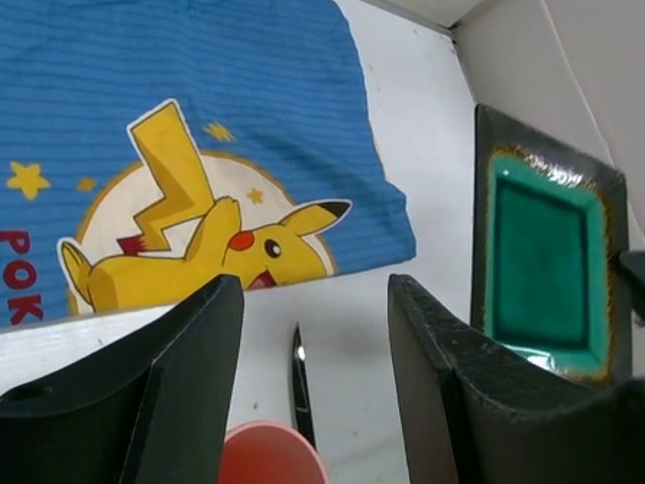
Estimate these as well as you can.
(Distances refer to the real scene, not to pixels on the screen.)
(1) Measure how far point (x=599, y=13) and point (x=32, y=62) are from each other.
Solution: Best guess: 79.5 centimeters.
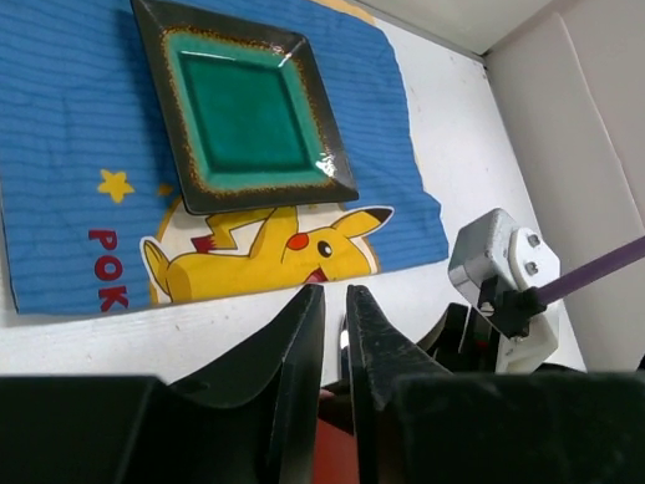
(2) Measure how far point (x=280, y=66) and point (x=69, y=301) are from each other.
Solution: Best guess: 32.8 centimeters.
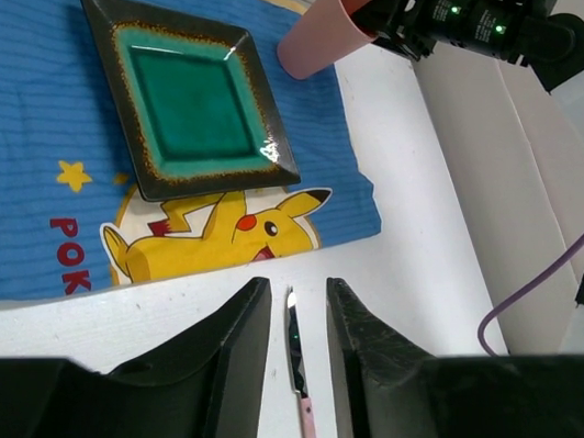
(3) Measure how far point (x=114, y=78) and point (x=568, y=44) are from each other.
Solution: Best guess: 42.3 centimeters.
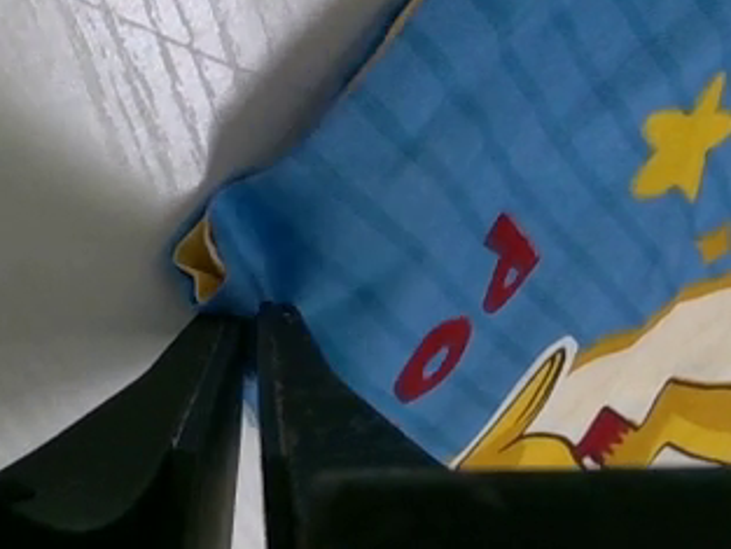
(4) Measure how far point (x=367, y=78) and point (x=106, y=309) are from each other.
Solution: Best guess: 5.4 centimeters.
